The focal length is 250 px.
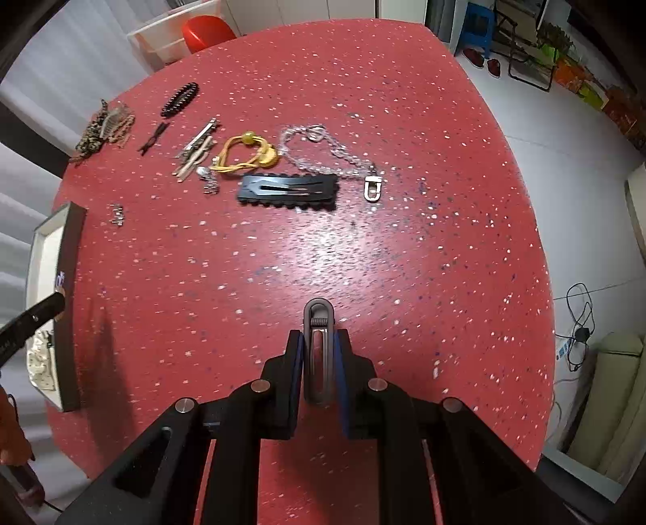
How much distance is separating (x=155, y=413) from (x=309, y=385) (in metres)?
0.174

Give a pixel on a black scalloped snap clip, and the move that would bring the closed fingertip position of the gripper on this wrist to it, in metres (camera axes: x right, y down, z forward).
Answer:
(289, 191), offset (-0.022, -0.102, 0.055)

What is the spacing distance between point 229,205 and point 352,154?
0.367 feet

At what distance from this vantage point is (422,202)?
0.174m

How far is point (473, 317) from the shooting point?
0.506 feet

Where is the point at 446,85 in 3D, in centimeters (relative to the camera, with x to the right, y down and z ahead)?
(15.3, -22.4, 19.6)

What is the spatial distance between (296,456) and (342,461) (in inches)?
1.37

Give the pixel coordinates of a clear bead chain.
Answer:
[335,158]

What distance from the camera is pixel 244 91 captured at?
227 millimetres

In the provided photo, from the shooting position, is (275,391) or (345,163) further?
(345,163)

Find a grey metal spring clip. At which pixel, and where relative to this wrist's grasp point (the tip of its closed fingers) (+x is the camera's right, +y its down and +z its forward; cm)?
[319, 347], offset (0.1, -0.2, -1.1)

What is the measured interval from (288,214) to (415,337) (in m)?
0.130

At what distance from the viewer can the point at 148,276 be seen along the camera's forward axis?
0.642 feet

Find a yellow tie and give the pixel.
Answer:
(246, 156)

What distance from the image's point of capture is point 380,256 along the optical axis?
0.171 meters

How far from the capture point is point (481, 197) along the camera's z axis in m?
0.169

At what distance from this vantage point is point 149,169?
0.224 meters

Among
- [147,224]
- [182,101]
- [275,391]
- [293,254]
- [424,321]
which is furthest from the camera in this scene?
[182,101]

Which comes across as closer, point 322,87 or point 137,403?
point 137,403

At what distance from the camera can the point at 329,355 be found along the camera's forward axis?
11.8 cm

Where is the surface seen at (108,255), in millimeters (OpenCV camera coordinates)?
(-237, -24, 211)
